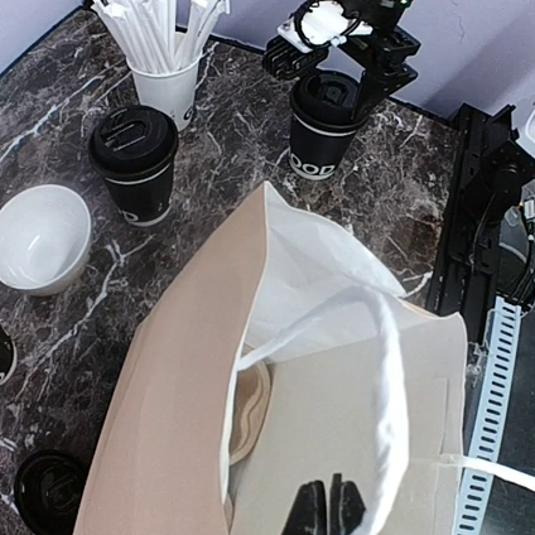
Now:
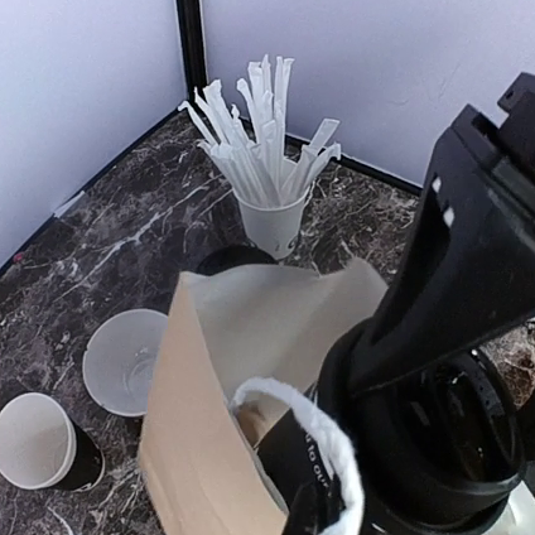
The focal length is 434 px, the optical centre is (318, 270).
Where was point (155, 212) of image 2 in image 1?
[52, 104]
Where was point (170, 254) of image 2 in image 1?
[68, 140]
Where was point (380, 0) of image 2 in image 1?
out of view
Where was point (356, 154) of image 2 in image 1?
[251, 40]
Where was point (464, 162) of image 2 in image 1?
moved
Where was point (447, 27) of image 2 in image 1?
out of view
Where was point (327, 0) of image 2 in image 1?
out of view
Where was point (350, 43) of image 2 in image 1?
out of view
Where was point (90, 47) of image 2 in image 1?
out of view
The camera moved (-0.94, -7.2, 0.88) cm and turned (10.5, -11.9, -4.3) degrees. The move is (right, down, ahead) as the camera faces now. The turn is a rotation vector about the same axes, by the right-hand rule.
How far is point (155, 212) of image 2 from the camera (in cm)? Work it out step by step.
In image 1: (52, 104)
Lens distortion: too large to triangulate
Depth by eye ≈ 59.5 cm
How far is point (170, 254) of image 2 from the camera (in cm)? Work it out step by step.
In image 1: (68, 140)
Lens distortion: too large to triangulate
Depth by eye ≈ 55.4 cm
